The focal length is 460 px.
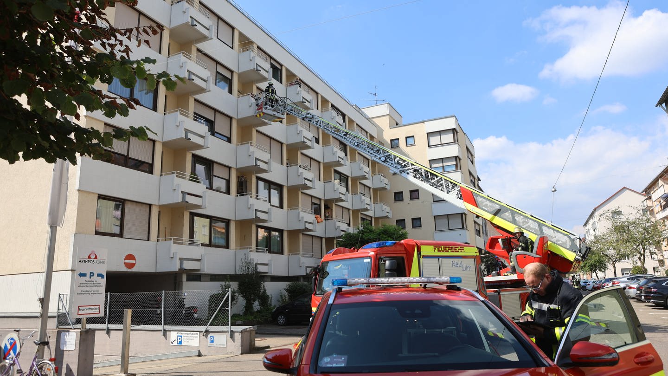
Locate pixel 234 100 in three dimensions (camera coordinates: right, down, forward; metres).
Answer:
(-5.51, -4.89, 25.48)

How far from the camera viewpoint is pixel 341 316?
344 centimetres

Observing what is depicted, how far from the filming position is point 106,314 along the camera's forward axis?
14617 mm

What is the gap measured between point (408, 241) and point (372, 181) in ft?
103

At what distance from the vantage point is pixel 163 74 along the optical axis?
5387 mm

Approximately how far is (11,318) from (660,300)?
27.2 m

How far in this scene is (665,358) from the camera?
8805 millimetres

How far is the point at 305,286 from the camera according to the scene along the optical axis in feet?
88.6

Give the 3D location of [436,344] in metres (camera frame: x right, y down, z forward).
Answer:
(0.71, 1.09, 3.20)

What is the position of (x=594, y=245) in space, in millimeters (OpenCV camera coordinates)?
(35116, 7772, 61656)

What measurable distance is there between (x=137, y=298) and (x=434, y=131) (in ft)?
109

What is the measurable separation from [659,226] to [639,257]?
9.52 meters

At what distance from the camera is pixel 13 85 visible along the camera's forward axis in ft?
13.9

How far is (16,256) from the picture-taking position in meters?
18.5

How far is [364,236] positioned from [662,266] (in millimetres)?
64943

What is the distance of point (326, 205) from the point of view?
1340 inches

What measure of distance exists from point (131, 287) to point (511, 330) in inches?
817

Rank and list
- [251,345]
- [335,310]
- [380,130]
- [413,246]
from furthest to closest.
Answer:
1. [380,130]
2. [251,345]
3. [413,246]
4. [335,310]

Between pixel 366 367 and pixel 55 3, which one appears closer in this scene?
pixel 366 367

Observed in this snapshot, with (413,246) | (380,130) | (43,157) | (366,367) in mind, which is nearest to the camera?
(366,367)

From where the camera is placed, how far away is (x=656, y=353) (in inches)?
150

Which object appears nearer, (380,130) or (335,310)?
(335,310)

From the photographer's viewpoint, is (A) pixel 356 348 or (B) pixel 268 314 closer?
(A) pixel 356 348
